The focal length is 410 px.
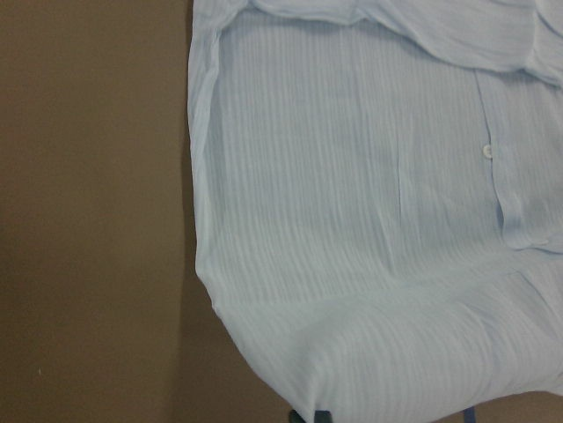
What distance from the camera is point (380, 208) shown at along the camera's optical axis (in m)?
0.325

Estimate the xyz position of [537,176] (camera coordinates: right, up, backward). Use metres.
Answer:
(0.228, 0.033, -0.365)

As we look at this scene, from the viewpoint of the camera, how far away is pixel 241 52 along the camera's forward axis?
316 millimetres

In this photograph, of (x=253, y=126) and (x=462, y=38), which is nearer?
(x=253, y=126)

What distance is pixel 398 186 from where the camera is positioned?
33.2cm

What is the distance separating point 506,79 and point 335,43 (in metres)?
0.165

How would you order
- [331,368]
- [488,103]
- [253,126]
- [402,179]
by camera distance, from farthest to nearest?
[488,103] → [402,179] → [253,126] → [331,368]

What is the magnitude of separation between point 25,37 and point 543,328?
1.329 ft

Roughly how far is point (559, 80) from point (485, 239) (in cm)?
17.7

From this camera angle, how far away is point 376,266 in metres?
0.317

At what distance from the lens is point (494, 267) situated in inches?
13.07

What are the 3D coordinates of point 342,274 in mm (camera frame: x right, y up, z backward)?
(46, -46, -310)

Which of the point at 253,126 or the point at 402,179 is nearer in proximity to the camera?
the point at 253,126

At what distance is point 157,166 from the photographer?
0.956 feet

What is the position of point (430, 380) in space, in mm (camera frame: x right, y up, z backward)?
(71, -80, -196)

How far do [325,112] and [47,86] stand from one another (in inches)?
7.98

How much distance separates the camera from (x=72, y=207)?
0.903 feet

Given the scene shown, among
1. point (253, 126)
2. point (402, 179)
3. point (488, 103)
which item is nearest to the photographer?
point (253, 126)

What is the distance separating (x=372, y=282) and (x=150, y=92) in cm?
21.7

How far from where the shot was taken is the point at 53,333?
263mm

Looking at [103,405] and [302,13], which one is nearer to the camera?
[103,405]

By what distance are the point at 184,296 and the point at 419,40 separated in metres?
0.287

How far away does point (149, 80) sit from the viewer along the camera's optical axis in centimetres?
29.8
